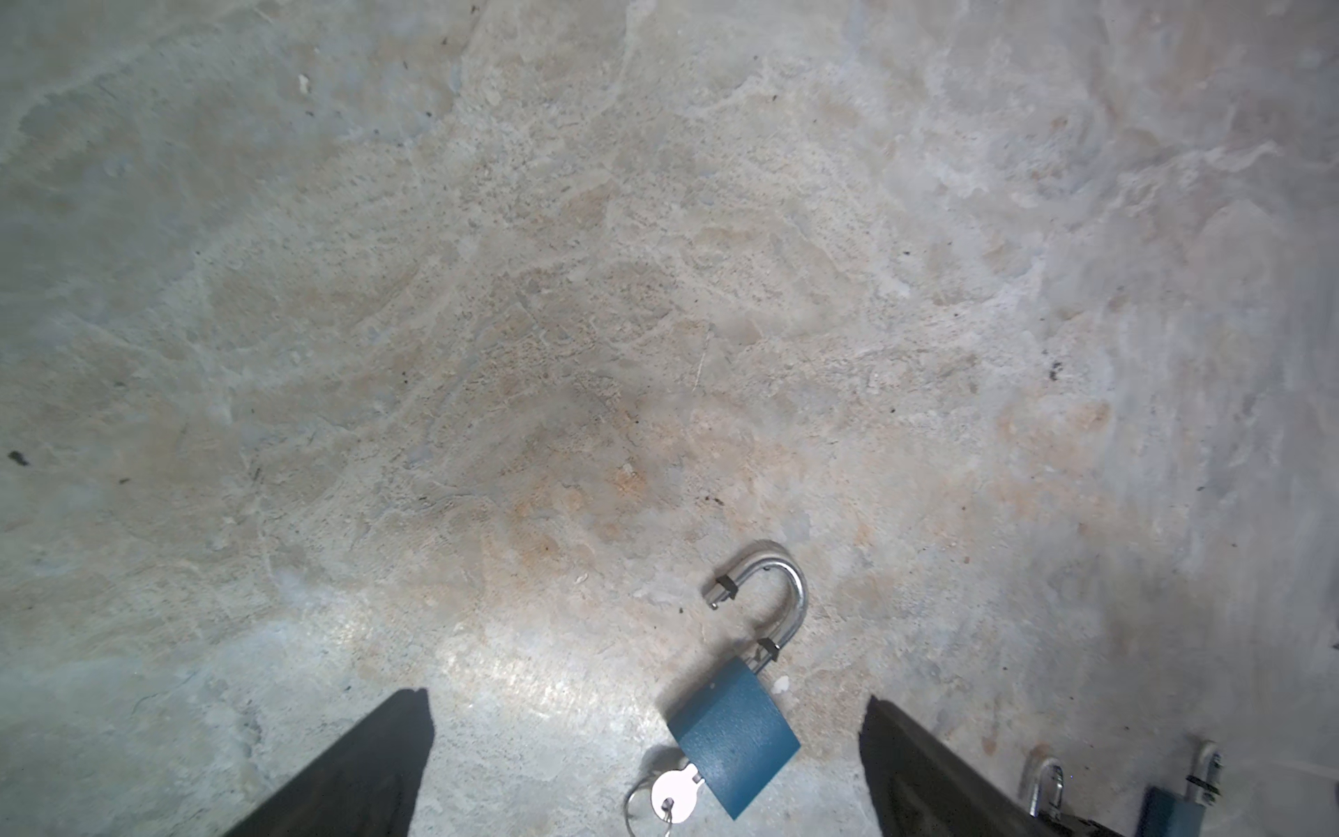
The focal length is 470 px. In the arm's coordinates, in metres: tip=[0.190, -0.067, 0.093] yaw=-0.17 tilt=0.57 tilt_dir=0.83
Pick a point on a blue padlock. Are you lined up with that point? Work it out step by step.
Blue padlock: at (732, 734)
Where the gripper would land: (565, 593)
Offset right in the image ≈ 0.062 m
Offset up in the image ≈ -0.052 m
Image right, in the arm's axes = (cos(yaw), sin(yaw)) = (cos(-0.17), sin(-0.17)) = (0.986, -0.169)
Image up, in the arm's axes = (-sin(yaw), cos(yaw)) = (0.169, 0.986)
Move = offset right × image right + offset up × image up = 0.062 × (0.986, -0.169) + (-0.052) × (0.169, 0.986) = (0.052, -0.062) m
Target = tip + move = (0.190, -0.067) + (0.052, -0.062) = (0.242, -0.129) m
Length of the move = √(0.052² + (-0.062)²) = 0.081 m
Lined up (within 0.02 m)? 0.081 ≥ 0.02, so no
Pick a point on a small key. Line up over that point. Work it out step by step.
Small key: at (676, 786)
Where the gripper would land: (565, 593)
Offset right in the image ≈ 0.042 m
Offset up in the image ≈ -0.072 m
Image right, in the arm's axes = (cos(yaw), sin(yaw)) = (cos(-0.17), sin(-0.17)) = (0.986, -0.169)
Image up, in the arm's axes = (-sin(yaw), cos(yaw)) = (0.169, 0.986)
Move = offset right × image right + offset up × image up = 0.042 × (0.986, -0.169) + (-0.072) × (0.169, 0.986) = (0.029, -0.078) m
Target = tip + move = (0.190, -0.067) + (0.029, -0.078) = (0.219, -0.145) m
Length of the move = √(0.029² + (-0.078)²) = 0.083 m
Lined up already (within 0.02 m)? 0.083 ≥ 0.02, so no
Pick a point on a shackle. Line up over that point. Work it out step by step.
Shackle: at (769, 556)
Where the gripper would land: (565, 593)
Offset right in the image ≈ 0.084 m
Offset up in the image ≈ 0.008 m
Image right, in the arm's axes = (cos(yaw), sin(yaw)) = (cos(-0.17), sin(-0.17)) = (0.986, -0.169)
Image up, in the arm's axes = (-sin(yaw), cos(yaw)) = (0.169, 0.986)
Move = offset right × image right + offset up × image up = 0.084 × (0.986, -0.169) + 0.008 × (0.169, 0.986) = (0.084, -0.006) m
Target = tip + move = (0.190, -0.067) + (0.084, -0.006) = (0.274, -0.073) m
Length of the move = √(0.084² + (-0.006)²) = 0.084 m
Lined up already (within 0.02 m)? 0.084 ≥ 0.02, so no
